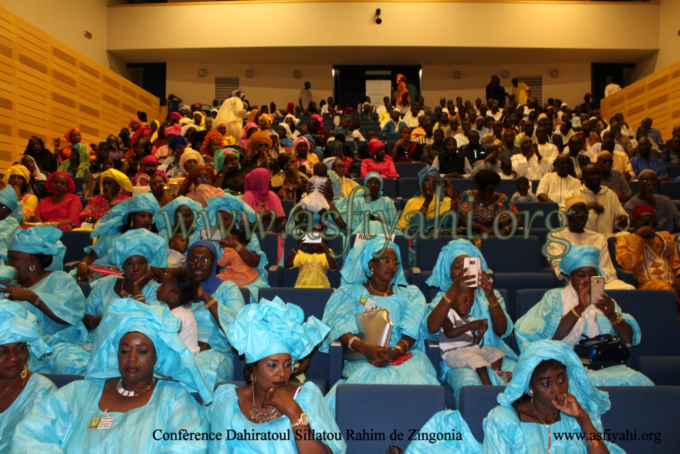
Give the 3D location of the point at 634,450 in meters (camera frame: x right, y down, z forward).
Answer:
(1.14, 0.87, 2.37)

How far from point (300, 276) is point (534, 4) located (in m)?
11.9

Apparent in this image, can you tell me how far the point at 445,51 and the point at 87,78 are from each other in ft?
26.2

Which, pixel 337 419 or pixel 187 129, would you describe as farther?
pixel 187 129

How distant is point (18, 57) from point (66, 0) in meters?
3.21

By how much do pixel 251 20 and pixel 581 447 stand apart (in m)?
13.5

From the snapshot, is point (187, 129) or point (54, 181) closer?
point (54, 181)

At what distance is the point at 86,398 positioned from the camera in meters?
2.27

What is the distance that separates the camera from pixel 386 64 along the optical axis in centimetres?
1548

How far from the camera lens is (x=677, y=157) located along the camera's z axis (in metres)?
8.70

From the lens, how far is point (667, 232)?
15.7 ft

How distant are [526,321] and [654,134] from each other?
26.5 ft

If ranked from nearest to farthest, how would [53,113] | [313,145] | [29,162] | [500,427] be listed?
[500,427]
[29,162]
[313,145]
[53,113]

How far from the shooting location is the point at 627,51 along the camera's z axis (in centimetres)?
1398

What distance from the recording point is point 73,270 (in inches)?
173

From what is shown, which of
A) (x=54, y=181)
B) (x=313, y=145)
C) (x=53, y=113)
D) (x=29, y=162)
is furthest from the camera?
(x=53, y=113)

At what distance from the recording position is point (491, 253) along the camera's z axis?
475 cm

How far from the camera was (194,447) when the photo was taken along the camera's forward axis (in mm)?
2141

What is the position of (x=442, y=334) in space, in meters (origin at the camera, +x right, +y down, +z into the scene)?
(0.55, 0.57, 3.25)

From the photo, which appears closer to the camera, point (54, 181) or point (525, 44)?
point (54, 181)

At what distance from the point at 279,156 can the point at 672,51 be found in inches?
405

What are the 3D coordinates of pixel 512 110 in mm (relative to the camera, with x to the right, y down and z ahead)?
(3394, -2297, 11992)

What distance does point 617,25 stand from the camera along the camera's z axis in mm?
13836
